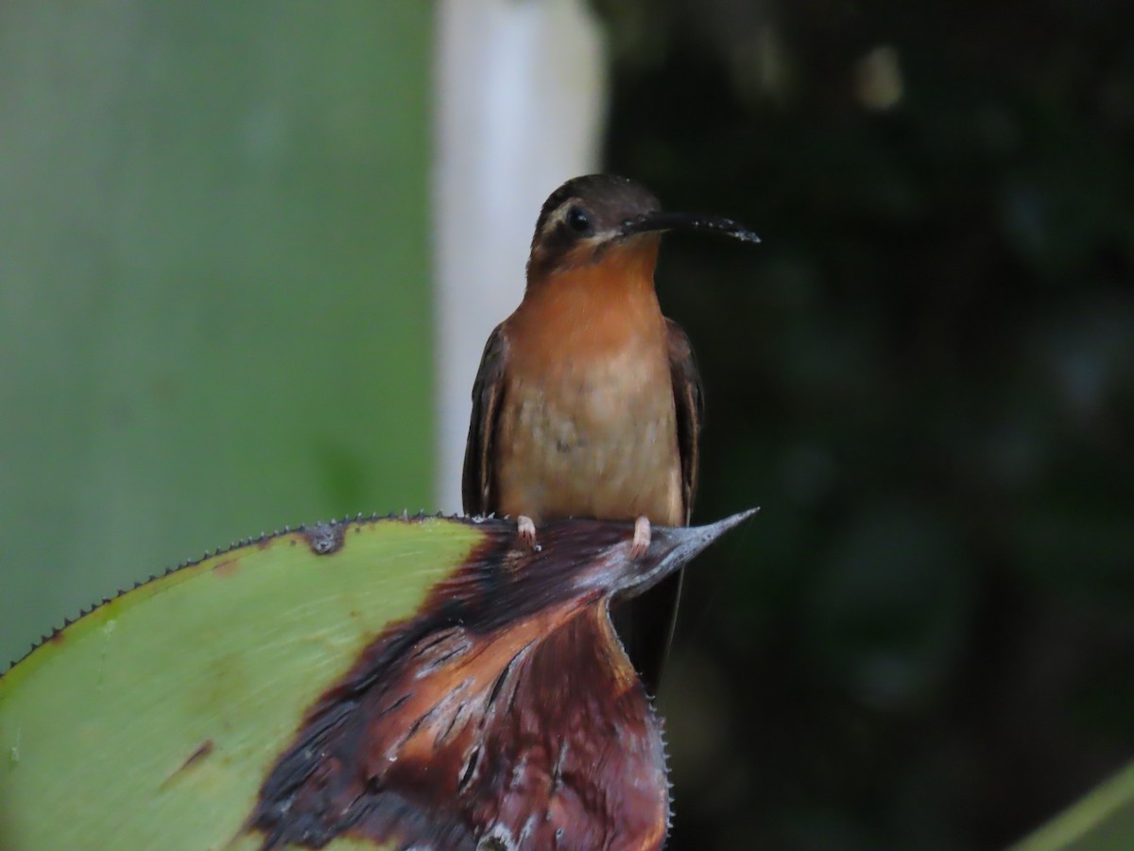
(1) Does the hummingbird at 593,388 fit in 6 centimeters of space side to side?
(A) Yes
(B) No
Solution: (A)
